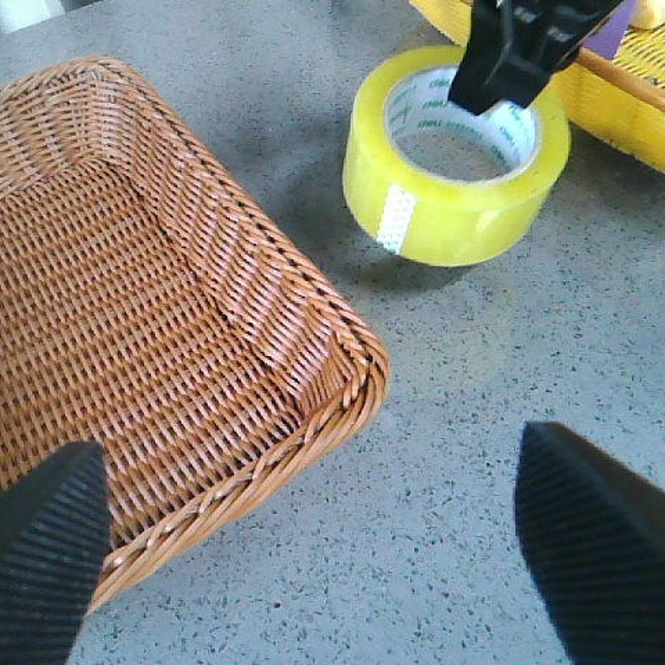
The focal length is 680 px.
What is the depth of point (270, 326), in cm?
35.2
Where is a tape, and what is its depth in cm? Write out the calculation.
Location: (431, 218)
Edge pixels: (352, 113), (539, 206)
Size in the image = √((539 − 352)² + (206 − 113)²) = 209 px
Real size ≈ 10.2 cm
Depth = focal length × real size ÷ size in the image = 680 × 10.2 ÷ 209 = 33.2 cm
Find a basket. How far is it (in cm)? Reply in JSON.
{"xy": [89, 287], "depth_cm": 40.3}
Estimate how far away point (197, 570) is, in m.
0.308
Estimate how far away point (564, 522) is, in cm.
9.2
